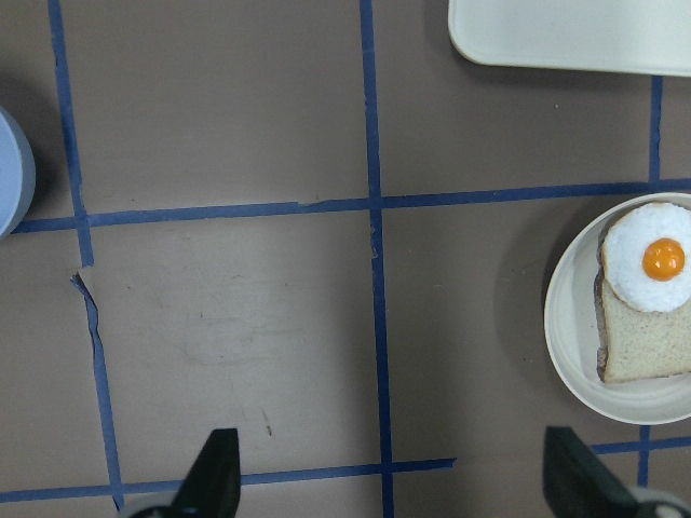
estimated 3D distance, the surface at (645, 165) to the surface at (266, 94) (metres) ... 0.324
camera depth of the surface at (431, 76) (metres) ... 0.406
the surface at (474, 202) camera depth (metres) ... 0.423
